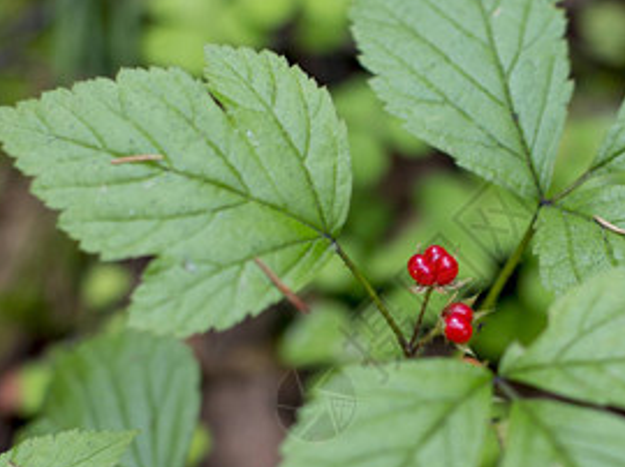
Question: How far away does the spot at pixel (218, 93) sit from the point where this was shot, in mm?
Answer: That's 184 mm.

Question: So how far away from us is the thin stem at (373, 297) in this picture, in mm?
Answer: The camera is 183 mm from the thin stem at (373, 297).

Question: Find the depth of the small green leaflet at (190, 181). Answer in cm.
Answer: It's roughly 18.2 cm from the lens.

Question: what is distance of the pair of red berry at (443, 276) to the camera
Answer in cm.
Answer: I'd estimate 19.0 cm.

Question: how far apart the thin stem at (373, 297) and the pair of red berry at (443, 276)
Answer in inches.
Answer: My estimate is 0.6 in.

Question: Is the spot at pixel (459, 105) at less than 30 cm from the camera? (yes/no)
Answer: yes

